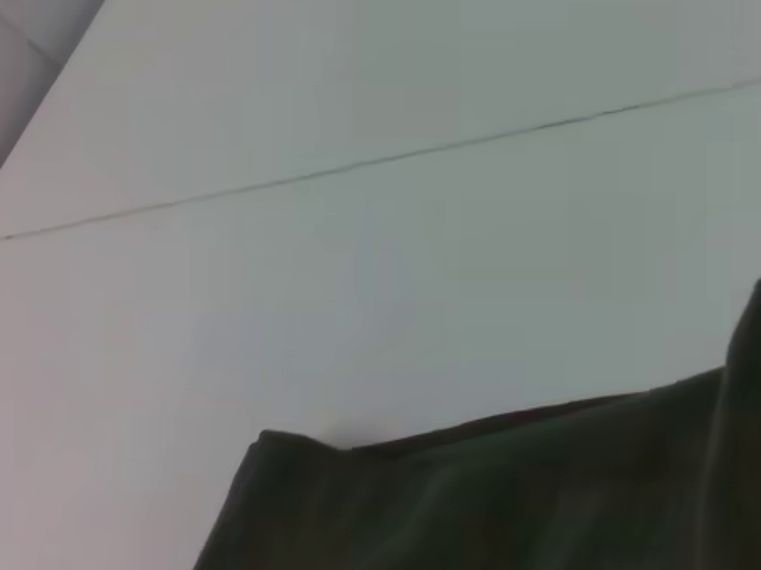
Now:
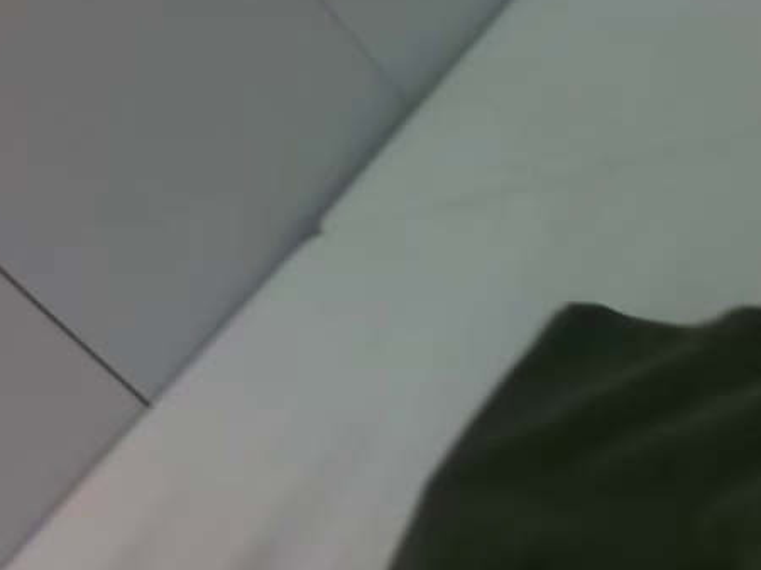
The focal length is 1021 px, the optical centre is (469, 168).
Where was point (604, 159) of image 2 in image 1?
[290, 169]
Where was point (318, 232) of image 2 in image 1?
out of view
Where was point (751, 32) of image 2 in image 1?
[433, 5]
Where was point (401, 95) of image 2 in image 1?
[40, 53]
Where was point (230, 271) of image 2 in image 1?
out of view
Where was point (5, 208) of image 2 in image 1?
out of view
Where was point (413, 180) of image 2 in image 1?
[69, 174]
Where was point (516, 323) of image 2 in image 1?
[212, 407]
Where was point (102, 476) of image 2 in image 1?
out of view
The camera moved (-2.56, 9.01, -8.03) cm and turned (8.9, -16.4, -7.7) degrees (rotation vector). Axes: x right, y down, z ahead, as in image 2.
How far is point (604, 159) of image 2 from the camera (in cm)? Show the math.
Match in image 1: (290, 169)
Lens distortion: small
Without the rotation = (290, 169) rotated by (-8.9, 16.4, 7.7) degrees = (575, 324)
Shift in y = 324 - 159 = 165 px
Pixels from centre = 324 - 168 = 156 px
Depth = (focal length × move down - pixels from centre × move ahead) / shift = (1021 × 9.01 - 156 × (-8.03)) / 165 = (9199.21 - (-1252.68)) / 165 = 10451.89 / 165 = 63.3 cm
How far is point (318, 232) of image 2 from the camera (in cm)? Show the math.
Match in image 1: out of view, so can't triangulate
Depth ≈ 97.9 cm
